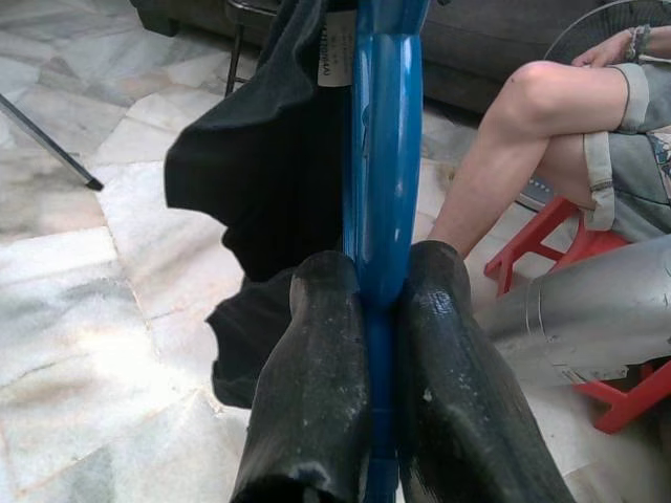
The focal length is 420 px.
Q1. what is distance of the point at <25, 223> to the camera
Use centimeters.
A1. 100.9 centimeters

Q2. what is distance of the point at <134, 282> to the camera
Use centimeters.
A2. 95.6 centimeters

Q3. what is distance of the point at <71, 85> to the camera
Use centimeters.
A3. 135.5 centimeters

Q4. what is distance of the point at <141, 279> to the camera
Use centimeters.
A4. 96.4 centimeters

Q5. what is distance of the point at <168, 238> to the camera
Use centimeters.
A5. 104.6 centimeters

Q6. what is distance of the point at <263, 376> to the camera
Use centimeters.
A6. 6.5 centimeters

Q7. What is the direct line distance between the point at <134, 282> and the point at <141, 279> (centimeters)?
A7. 1.5 centimeters

